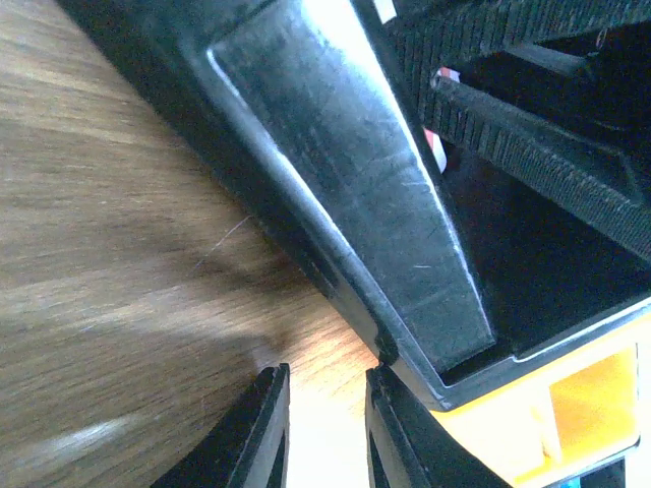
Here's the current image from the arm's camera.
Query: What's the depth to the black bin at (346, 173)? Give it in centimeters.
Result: 5.6 centimeters
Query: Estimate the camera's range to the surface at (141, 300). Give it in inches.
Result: 2.7 inches
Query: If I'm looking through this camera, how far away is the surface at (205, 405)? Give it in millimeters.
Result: 81 millimeters
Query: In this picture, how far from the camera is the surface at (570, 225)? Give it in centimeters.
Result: 10.5 centimeters
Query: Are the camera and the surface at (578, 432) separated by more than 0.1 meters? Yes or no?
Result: yes
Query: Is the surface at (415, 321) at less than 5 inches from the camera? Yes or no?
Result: yes
